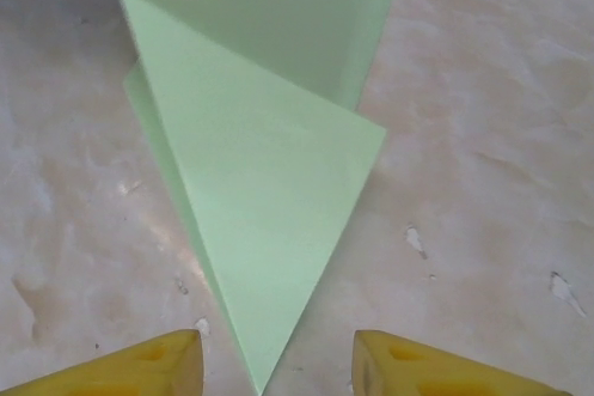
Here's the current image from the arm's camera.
**What's the move from fingertips to the paper at (257, 26), per gripper axis?
[1] 0.3 in left, 1.9 in up, 4.1 in forward [2] 0.3 in left, 1.9 in down, 4.1 in forward**
1

